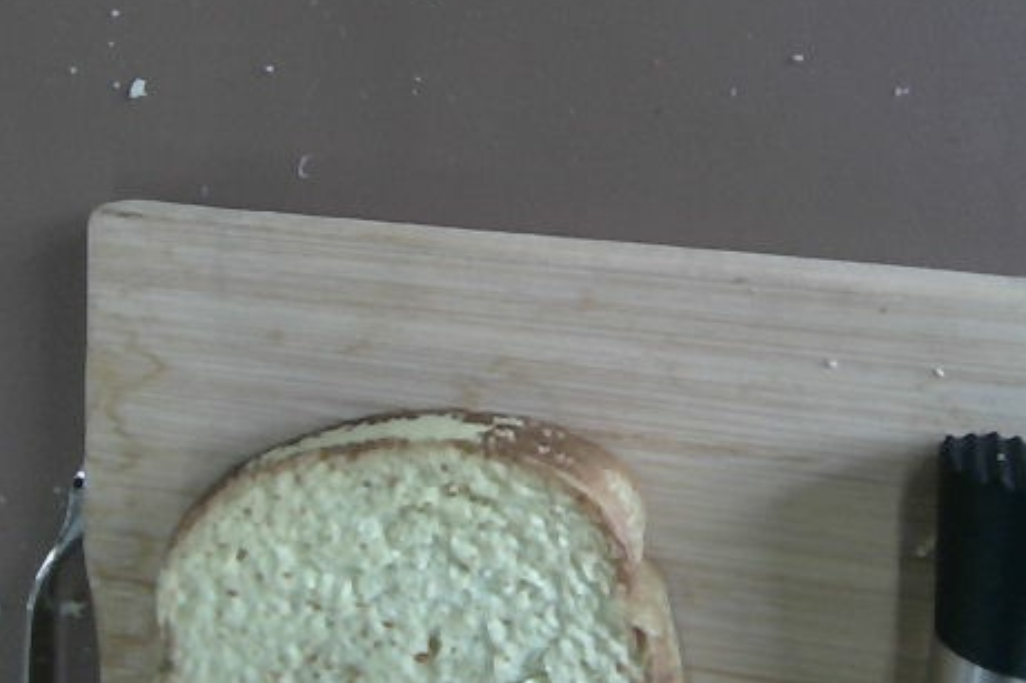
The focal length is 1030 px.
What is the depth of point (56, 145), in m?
0.243
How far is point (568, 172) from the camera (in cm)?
22.3
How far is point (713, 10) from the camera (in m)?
0.215
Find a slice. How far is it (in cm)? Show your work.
Position in the image: (417, 606)
Edges: (154, 591), (664, 591)
Size in pixels = 664 − 154 = 510 px
Physical size ≈ 10.7 cm
Depth = focal length × physical size / size in pixels = 1030 × 10.7 / 510 = 21.6 cm
